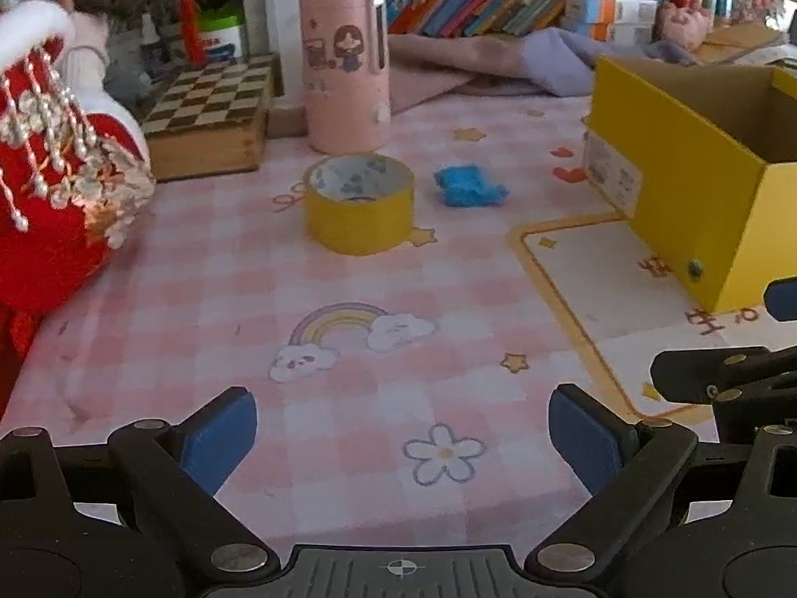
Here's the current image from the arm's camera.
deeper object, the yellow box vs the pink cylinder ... the pink cylinder
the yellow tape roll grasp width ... 80mm
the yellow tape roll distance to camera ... 394mm
